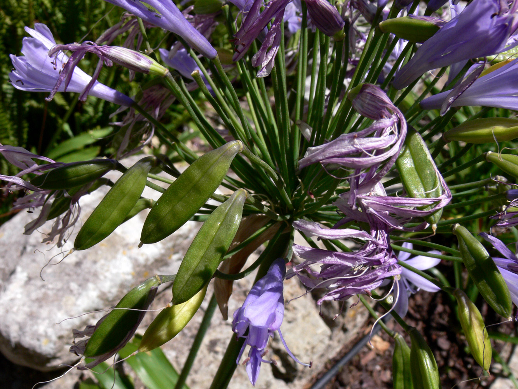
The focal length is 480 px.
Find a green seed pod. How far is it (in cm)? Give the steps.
Position in the image: (208, 248)
Opposite edges: (175, 304), (244, 189)
Span in pixels = √((244 − 175)² + (304 − 189)²) = 134 px
True span ≈ 3.9 cm
Depth = focal length × true span ÷ span in pixels = 480 × 3.9 ÷ 134 = 14.0 cm
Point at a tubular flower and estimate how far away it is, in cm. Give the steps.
Position in the image: (53, 69)
Opposite edges: (12, 54), (128, 105)
Span in pixels = √((128 − 12)² + (105 − 54)²) = 127 px
True span ≈ 4.7 cm
Depth = focal length × true span ÷ span in pixels = 480 × 4.7 ÷ 127 = 17.8 cm
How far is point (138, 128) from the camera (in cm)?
20.6
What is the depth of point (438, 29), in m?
0.143
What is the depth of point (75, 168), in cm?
15.6
